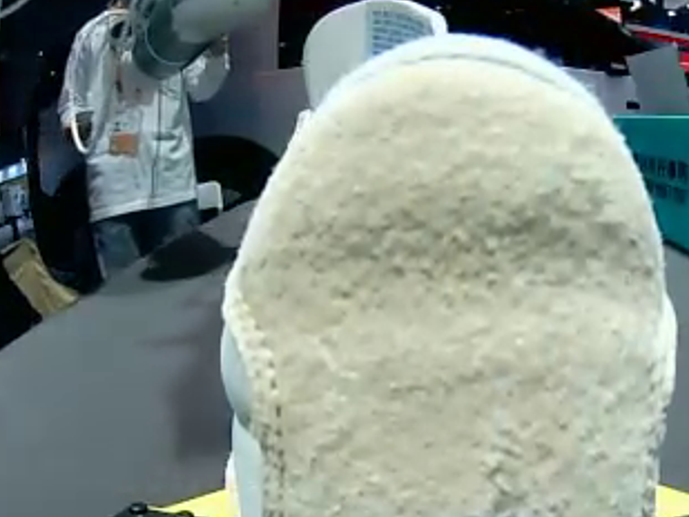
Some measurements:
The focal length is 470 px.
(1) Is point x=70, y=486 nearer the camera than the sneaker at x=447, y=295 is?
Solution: No
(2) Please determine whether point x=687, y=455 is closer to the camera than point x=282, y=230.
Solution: No
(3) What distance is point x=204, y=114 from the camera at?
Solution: 2.581 m
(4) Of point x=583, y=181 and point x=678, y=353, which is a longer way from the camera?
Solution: Point x=678, y=353
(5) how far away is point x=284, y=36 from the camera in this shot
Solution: 2.567 m
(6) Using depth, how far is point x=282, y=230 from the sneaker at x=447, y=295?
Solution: 0.020 m
